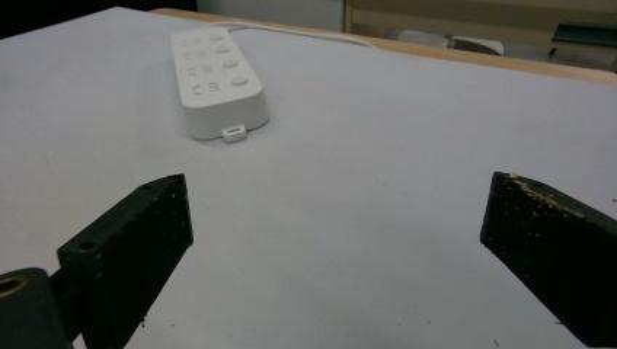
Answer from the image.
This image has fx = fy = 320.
In camera coordinates, the strip seen at (213, 76) has a depth of twenty-eight centimetres.
The z-distance from the camera to pixel (186, 162) is twenty-four centimetres.
Relative to pixel (124, 154), pixel (342, 80) is further back by nine centimetres.
The estimated depth of pixel (235, 69) from the camera is thirty centimetres.
Of pixel (431, 146) and pixel (333, 300), the one farther from the camera is pixel (431, 146).
Pixel (560, 154) has a depth from the camera of twenty-three centimetres.
